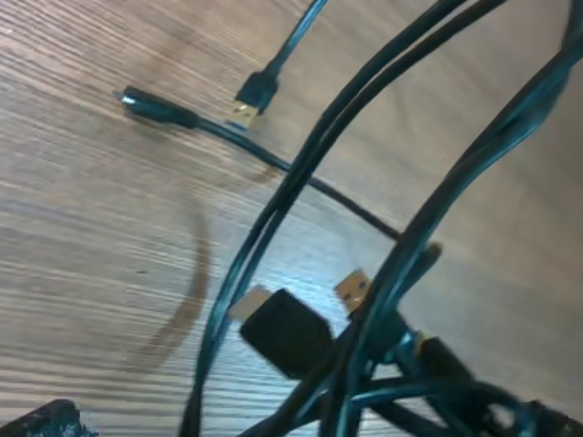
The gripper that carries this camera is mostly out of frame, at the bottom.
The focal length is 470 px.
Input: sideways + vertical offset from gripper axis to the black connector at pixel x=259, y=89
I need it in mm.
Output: You'd move 32 millimetres to the left and 42 millimetres up.
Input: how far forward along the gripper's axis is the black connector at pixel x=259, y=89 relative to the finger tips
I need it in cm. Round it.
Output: Approx. 23 centimetres.
